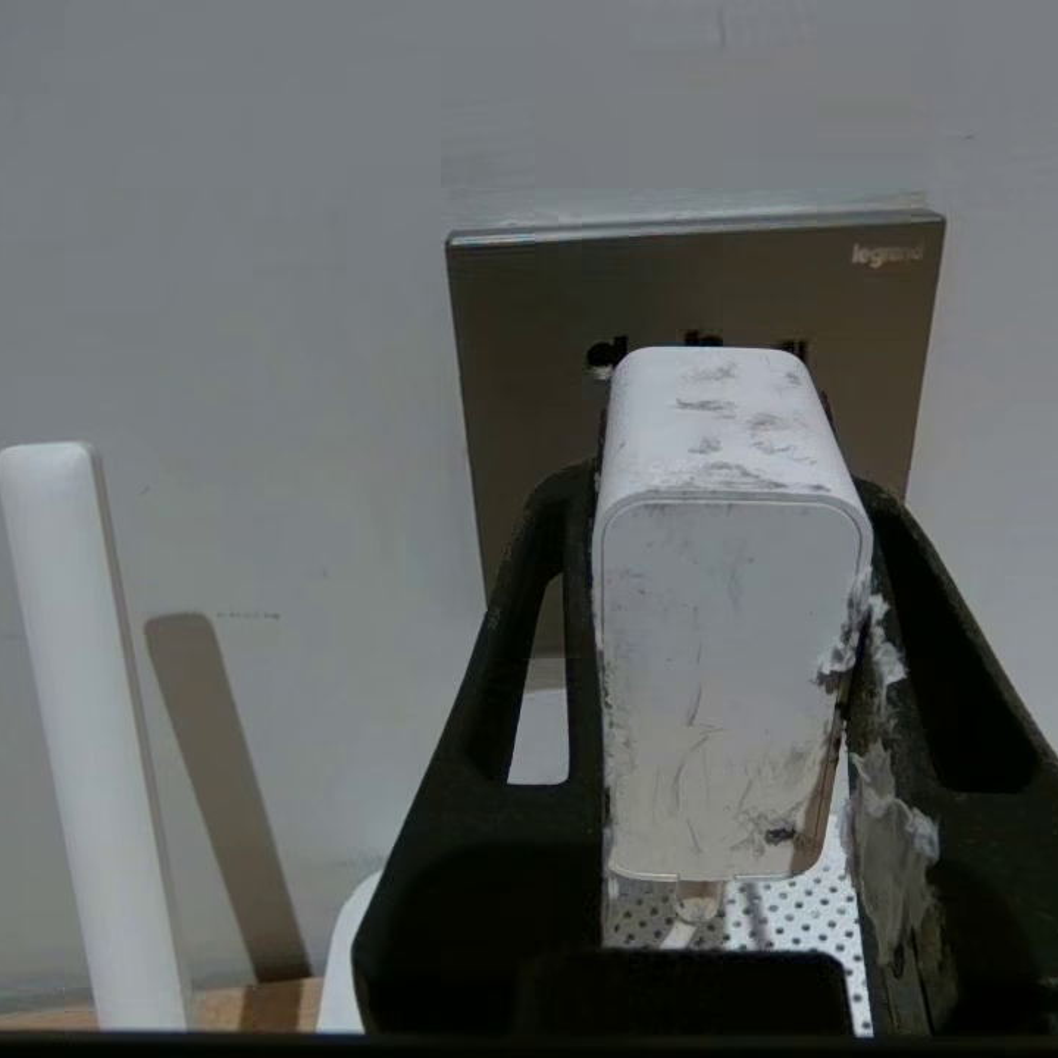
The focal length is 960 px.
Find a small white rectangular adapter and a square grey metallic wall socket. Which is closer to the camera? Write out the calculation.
Small white rectangular adapter: pixel (722, 645), depth ≈ 8.8 cm
Square grey metallic wall socket: pixel (528, 382), depth ≈ 16.2 cm
Depths: 8.8 < 16.2
Closer: small white rectangular adapter
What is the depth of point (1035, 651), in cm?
22.2
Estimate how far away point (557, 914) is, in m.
0.066
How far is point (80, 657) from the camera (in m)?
0.143
